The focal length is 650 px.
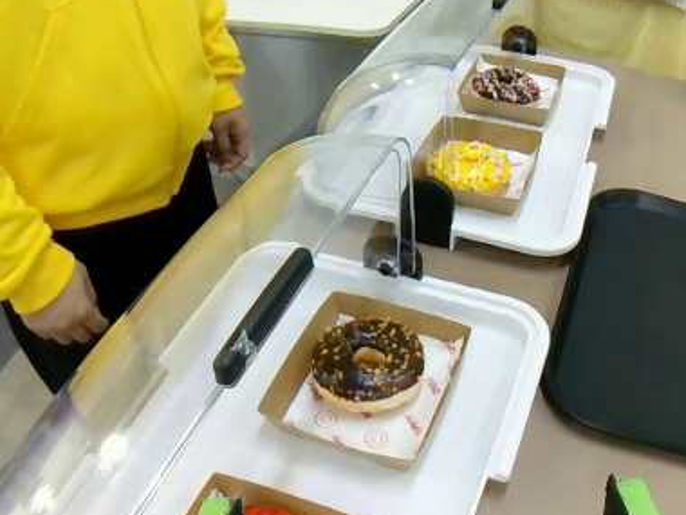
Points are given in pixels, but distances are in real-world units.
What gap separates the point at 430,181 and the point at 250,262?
19.3 cm

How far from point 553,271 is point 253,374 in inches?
12.17

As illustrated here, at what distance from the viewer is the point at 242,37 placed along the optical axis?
4.425 feet

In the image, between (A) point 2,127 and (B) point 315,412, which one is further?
(A) point 2,127

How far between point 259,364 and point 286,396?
0.181 feet

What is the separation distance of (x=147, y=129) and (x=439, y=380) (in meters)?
0.41

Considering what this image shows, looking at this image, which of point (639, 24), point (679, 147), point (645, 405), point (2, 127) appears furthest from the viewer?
point (639, 24)

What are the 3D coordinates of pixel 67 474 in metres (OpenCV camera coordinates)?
(-0.215, 0.163, 0.456)

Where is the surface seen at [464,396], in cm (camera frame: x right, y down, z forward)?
(9.9, 11.3, 52.0)

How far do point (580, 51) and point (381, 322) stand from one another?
109.2 cm

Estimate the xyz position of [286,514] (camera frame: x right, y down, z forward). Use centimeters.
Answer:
(-4.0, 17.4, 42.2)

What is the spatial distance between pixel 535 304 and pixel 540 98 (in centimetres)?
37.7

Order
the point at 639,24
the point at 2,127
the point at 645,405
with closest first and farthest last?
the point at 645,405 < the point at 2,127 < the point at 639,24

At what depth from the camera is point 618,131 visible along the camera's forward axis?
2.732ft

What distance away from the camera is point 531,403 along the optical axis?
0.49 metres

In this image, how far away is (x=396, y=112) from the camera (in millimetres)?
748

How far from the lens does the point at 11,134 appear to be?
586 mm

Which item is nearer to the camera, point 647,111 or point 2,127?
point 2,127

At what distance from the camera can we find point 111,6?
0.59m

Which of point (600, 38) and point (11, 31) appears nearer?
point (11, 31)

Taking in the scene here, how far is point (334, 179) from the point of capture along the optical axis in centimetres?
43.9

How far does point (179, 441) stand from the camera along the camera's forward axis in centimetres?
49.8

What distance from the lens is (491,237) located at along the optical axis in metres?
0.64
